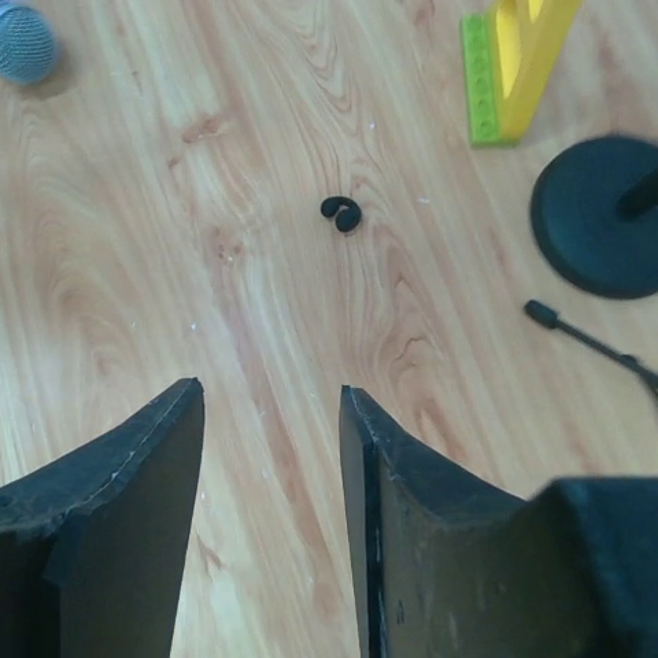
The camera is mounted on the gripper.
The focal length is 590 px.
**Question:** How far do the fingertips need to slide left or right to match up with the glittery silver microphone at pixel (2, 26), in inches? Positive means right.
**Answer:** -7.2

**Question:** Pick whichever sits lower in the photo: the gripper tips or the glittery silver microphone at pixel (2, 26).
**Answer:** the gripper tips

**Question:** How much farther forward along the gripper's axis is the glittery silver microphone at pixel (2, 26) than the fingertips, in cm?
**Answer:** 30.7

